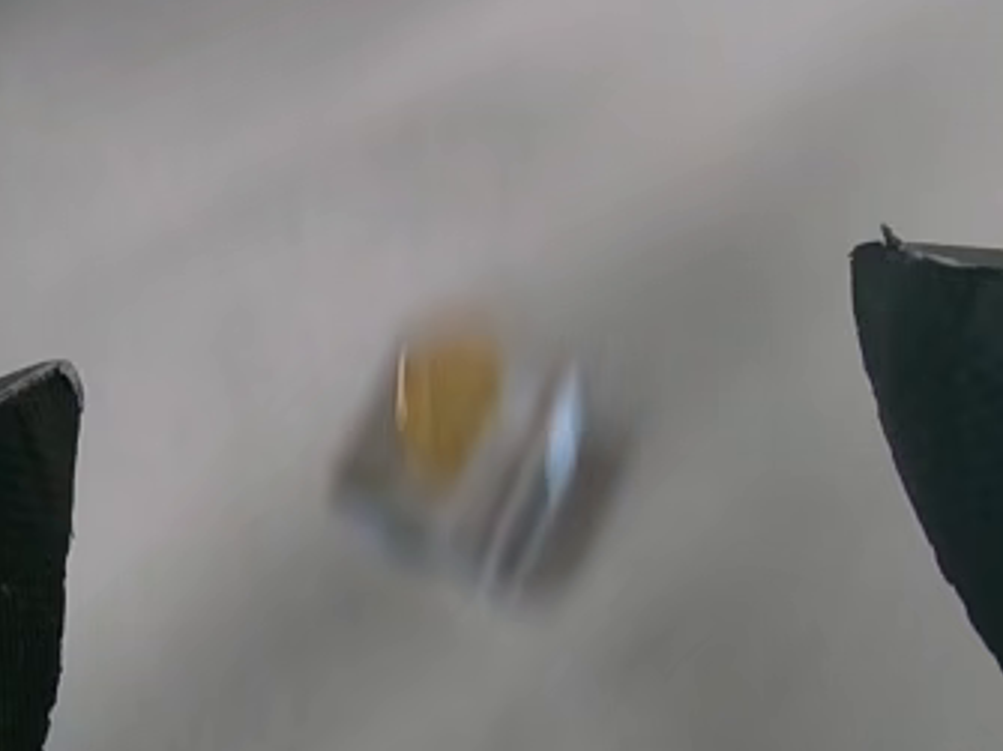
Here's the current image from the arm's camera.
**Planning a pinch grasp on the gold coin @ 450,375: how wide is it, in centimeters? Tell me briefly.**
The gold coin @ 450,375 is roughly 1.6 cm across.

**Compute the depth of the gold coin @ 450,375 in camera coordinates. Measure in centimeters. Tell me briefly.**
The distance from the camera to the gold coin @ 450,375 is 19.0 cm.

